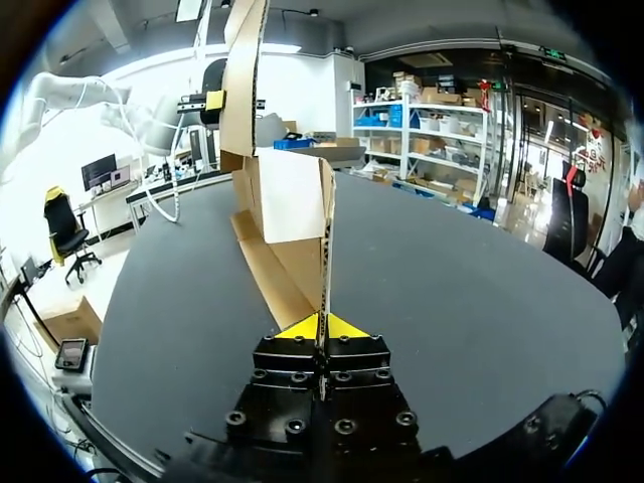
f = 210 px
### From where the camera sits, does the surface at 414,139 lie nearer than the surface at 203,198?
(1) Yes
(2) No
(2) No

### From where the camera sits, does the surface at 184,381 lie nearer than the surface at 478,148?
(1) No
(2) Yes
(2) Yes

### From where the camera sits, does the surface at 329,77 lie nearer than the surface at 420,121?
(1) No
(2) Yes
(1) No

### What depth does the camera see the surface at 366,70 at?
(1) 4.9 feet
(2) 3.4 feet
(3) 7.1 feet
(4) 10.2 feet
(4) 10.2 feet

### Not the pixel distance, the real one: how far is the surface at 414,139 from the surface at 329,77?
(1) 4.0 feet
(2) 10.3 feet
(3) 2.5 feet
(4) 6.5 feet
(4) 6.5 feet

